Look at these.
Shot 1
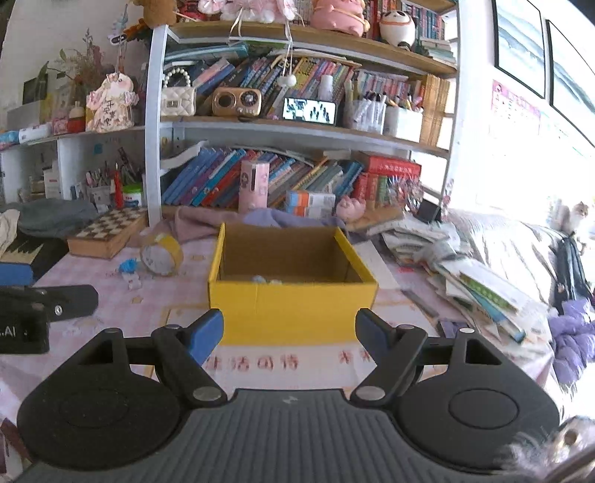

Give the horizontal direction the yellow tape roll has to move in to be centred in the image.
right

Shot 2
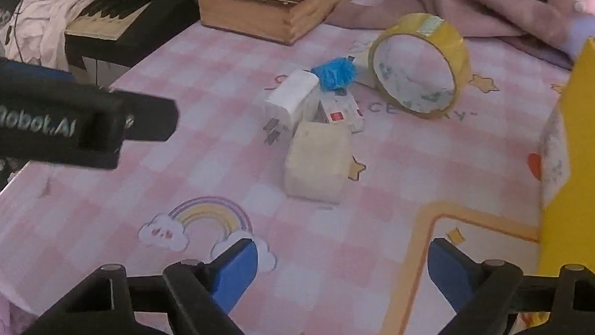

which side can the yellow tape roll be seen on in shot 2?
right

